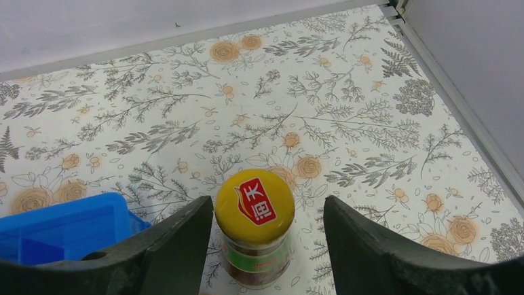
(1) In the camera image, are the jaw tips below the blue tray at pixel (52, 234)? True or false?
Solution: False
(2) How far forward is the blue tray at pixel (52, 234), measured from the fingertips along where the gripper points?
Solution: 0.031 m
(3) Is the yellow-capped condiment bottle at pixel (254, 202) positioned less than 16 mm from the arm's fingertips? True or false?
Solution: False
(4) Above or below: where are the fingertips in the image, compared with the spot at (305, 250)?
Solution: Above
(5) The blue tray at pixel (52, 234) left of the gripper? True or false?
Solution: True
